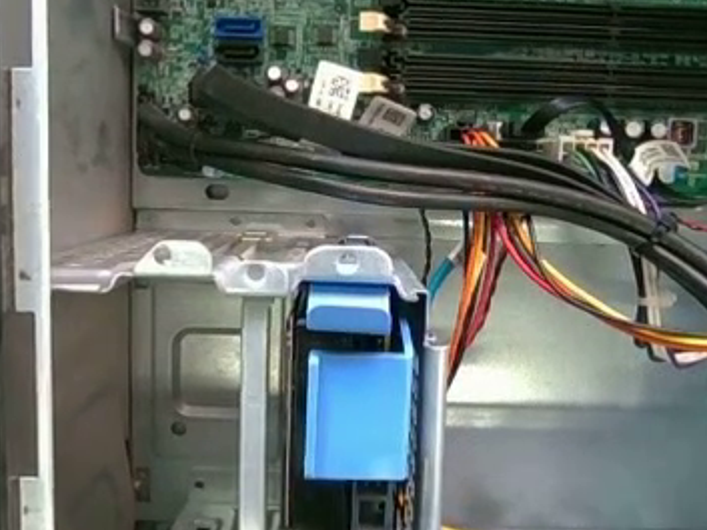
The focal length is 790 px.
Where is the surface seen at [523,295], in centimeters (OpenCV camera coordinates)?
(6.9, 1.2, 32.3)

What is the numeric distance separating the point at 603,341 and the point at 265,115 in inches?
6.96

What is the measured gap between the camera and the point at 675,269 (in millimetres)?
240

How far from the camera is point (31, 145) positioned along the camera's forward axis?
144 mm

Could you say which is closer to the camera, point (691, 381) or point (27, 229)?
point (27, 229)

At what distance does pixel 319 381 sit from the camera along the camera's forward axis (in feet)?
0.53

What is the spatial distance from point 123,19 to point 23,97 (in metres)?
0.14

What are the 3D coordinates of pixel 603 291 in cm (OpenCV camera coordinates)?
(10.2, 1.1, 32.5)

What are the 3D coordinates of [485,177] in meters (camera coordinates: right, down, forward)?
(0.038, -0.026, 0.231)

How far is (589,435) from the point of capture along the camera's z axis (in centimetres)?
32.9

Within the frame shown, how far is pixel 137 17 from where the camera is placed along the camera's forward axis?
28.3 centimetres

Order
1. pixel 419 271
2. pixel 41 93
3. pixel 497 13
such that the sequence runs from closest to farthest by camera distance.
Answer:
pixel 41 93
pixel 497 13
pixel 419 271

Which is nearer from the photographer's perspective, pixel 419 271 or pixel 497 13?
pixel 497 13

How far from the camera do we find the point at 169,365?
317 millimetres

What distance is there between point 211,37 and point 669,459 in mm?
251

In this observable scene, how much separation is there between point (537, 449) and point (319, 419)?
0.632 ft

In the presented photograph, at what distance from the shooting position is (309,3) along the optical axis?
0.948ft

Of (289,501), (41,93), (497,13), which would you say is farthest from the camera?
(497,13)

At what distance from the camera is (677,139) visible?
0.958 ft

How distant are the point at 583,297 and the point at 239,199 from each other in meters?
0.14

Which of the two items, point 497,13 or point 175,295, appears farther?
point 175,295

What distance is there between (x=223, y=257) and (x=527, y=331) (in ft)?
0.63

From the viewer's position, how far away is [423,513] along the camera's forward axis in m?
0.17
